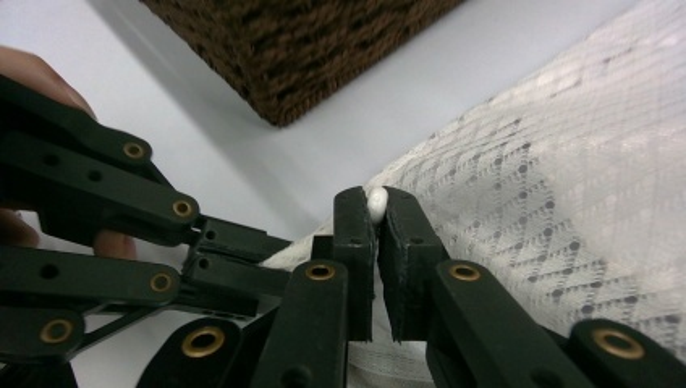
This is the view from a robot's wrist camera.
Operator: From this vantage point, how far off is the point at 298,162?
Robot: Somewhere near 16.0 centimeters.
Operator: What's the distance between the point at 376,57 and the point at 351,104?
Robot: Somewhere around 2.6 centimeters.
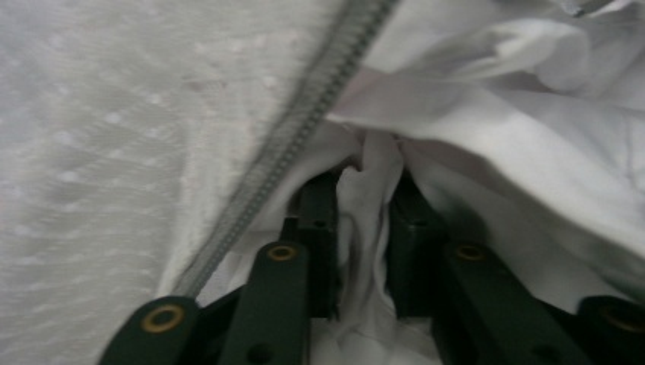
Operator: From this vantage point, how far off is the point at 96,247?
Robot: Somewhere near 12.1 centimeters.
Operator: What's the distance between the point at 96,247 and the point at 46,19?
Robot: Somewhere around 14.2 centimeters.
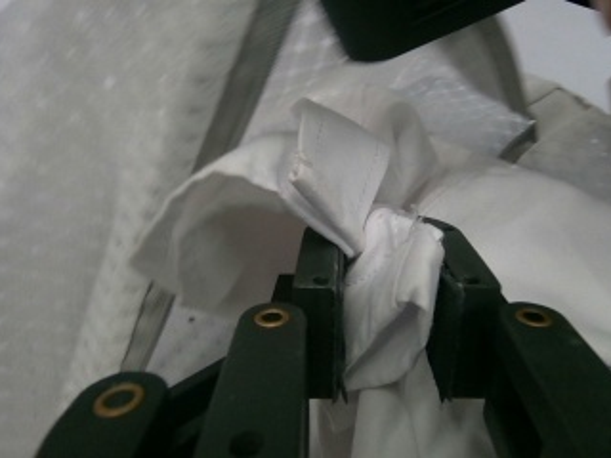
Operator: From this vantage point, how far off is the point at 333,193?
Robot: Somewhere near 8.8 centimeters.
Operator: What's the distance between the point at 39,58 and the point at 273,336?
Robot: Somewhere around 24.9 centimeters.
